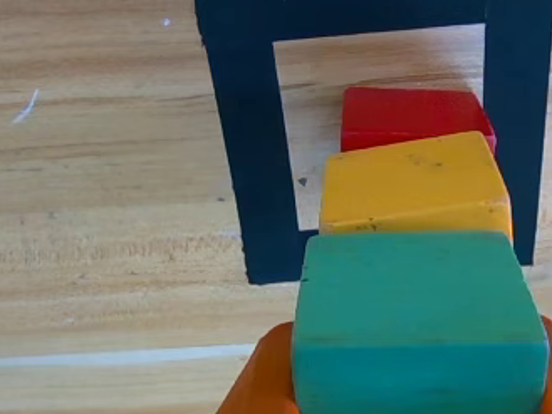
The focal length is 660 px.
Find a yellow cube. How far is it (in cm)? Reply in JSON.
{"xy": [430, 183], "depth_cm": 14.5}
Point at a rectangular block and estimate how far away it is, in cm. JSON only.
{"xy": [420, 357], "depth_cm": 10.3}
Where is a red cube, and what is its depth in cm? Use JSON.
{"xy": [381, 116], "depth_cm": 18.0}
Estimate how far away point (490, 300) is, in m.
0.111
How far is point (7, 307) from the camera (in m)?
0.245
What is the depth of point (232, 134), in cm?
20.9
